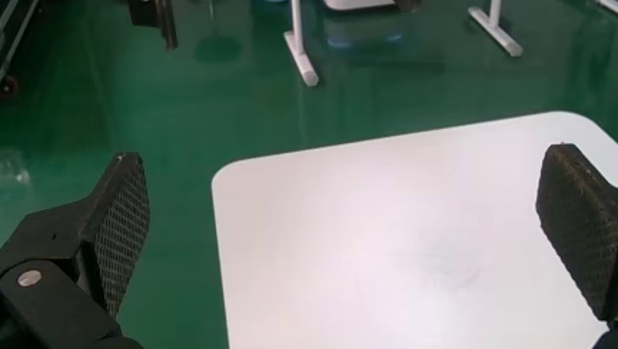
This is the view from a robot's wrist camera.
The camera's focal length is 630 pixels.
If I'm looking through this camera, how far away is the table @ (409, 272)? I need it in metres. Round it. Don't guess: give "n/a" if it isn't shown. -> About 0.7 m from the camera.
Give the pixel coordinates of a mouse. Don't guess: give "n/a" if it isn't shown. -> n/a
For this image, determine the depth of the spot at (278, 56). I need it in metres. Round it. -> Roughly 2.8 m from the viewpoint.
